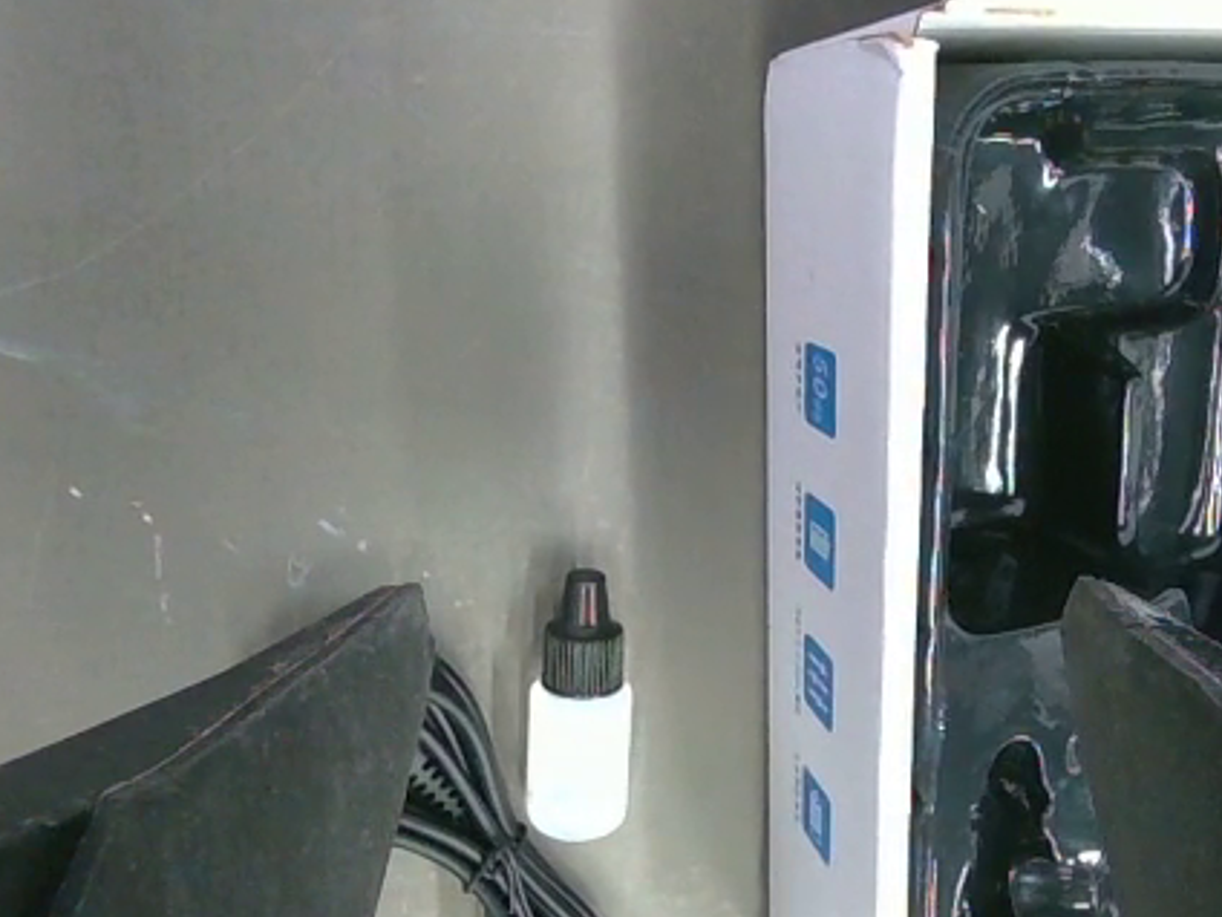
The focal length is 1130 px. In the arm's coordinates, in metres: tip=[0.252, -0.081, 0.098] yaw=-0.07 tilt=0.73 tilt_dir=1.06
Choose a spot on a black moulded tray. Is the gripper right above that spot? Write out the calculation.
Black moulded tray: pixel (1096, 471)
Going straight down, the gripper lands at: (597, 479)
Offset right in the image ≈ 0.103 m
Offset up in the image ≈ -0.003 m
Image right, in the arm's axes = (cos(yaw), sin(yaw)) = (cos(-0.07), sin(-0.07)) = (0.998, -0.070)
Image up, in the arm's axes = (-sin(yaw), cos(yaw)) = (0.070, 0.998)
Move = offset right · image right + offset up · image up = 0.103 · (0.998, -0.070) + (-0.003) · (0.070, 0.998) = (0.103, -0.010) m
Target = tip + move = (0.252, -0.081) + (0.103, -0.010) = (0.355, -0.091) m
Distance to move = √(0.103² + (-0.010)²) = 0.103 m
Lined up (within 0.02 m)? 0.103 ≥ 0.02, so no
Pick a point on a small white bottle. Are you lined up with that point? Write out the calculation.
Small white bottle: pixel (580, 742)
Going straight down, the gripper lands at: (597, 479)
Offset right in the image ≈ -0.009 m
Offset up in the image ≈ -0.050 m
Image right, in the arm's axes = (cos(yaw), sin(yaw)) = (cos(-0.07), sin(-0.07)) = (0.998, -0.070)
Image up, in the arm's axes = (-sin(yaw), cos(yaw)) = (0.070, 0.998)
Move = offset right · image right + offset up · image up = -0.009 · (0.998, -0.070) + (-0.050) · (0.070, 0.998) = (-0.012, -0.049) m
Target = tip + move = (0.252, -0.081) + (-0.012, -0.049) = (0.240, -0.130) m
Distance to move = √((-0.012)² + (-0.049)²) = 0.050 m
Lined up (within 0.02 m)? 0.050 ≥ 0.02, so no
